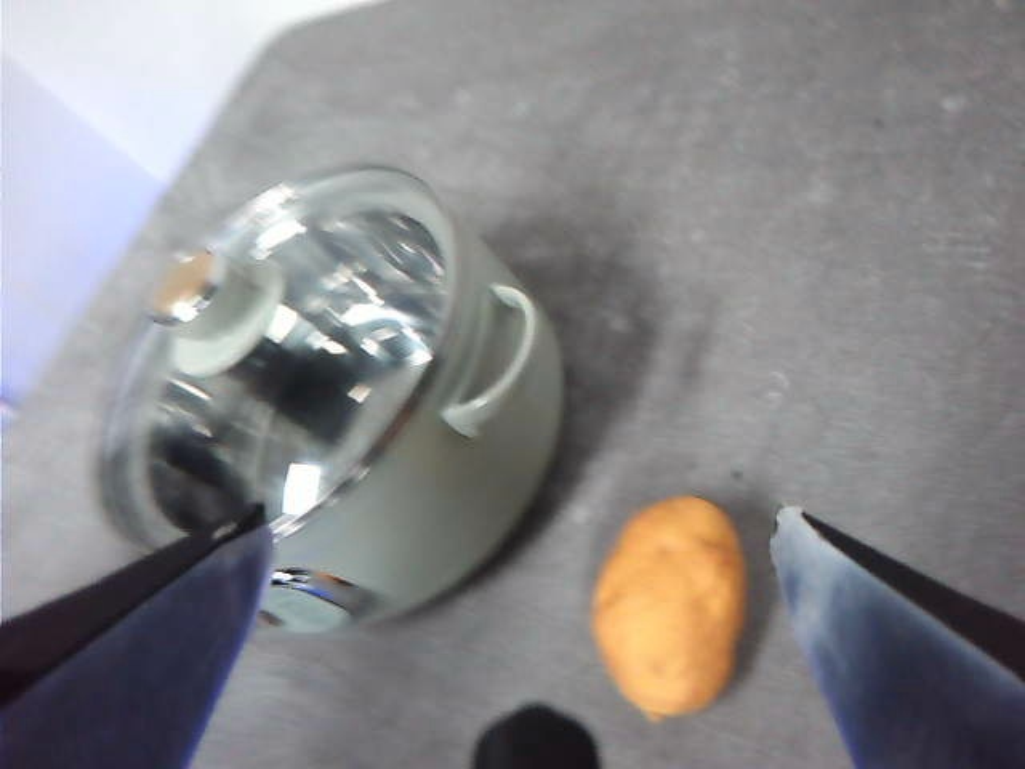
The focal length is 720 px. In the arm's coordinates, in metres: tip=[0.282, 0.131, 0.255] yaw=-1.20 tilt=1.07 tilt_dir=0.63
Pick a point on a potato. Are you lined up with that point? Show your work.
Potato: at (670, 603)
Where the gripper would land if lowered vertically: (757, 752)
Error right in the picture ≈ -0.017 m
Error up in the picture ≈ 0.050 m
Picture right, in the arm's axes = (cos(yaw), sin(yaw)) = (cos(-1.20), sin(-1.20)) = (0.362, -0.932)
Picture up, in the arm's axes = (-sin(yaw), cos(yaw)) = (0.932, 0.362)
Move = error right * picture right + error up * picture up = -0.017 * (0.362, -0.932) + 0.050 * (0.932, 0.362) = (0.040, 0.034) m
Goal = tip + move = (0.282, 0.131) + (0.040, 0.034) = (0.322, 0.165) m
Distance to move = sqrt(0.040^2 + 0.034^2) = 0.052 m
Lined up (within 0.02 m)? 0.052 >= 0.02, so no
